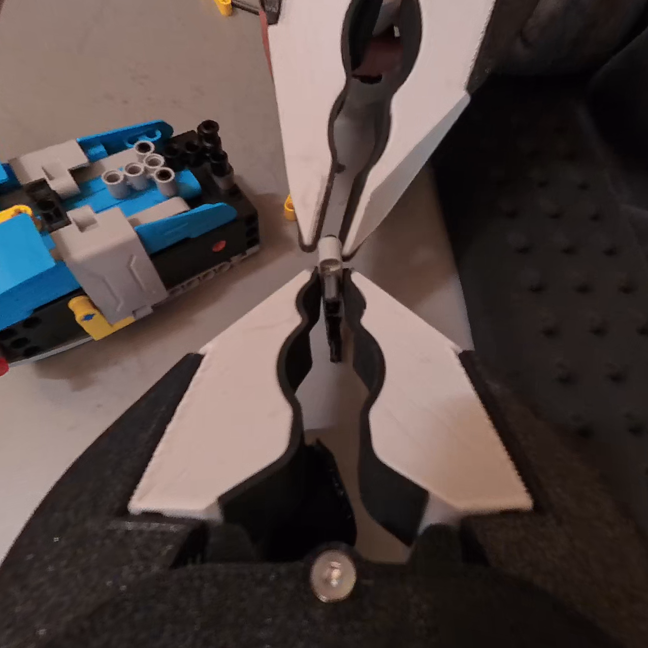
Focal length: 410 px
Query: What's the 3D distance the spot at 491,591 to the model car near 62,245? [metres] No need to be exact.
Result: It's about 0.15 metres.
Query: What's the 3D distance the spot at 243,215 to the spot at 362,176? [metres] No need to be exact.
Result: It's about 0.06 metres.
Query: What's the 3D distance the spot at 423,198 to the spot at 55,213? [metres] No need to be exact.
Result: It's about 0.17 metres.
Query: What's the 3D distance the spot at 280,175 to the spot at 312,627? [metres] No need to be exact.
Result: It's about 0.21 metres.
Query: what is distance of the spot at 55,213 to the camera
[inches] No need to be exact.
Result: 6 inches from the camera.
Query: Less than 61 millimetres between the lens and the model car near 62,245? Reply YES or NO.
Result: NO
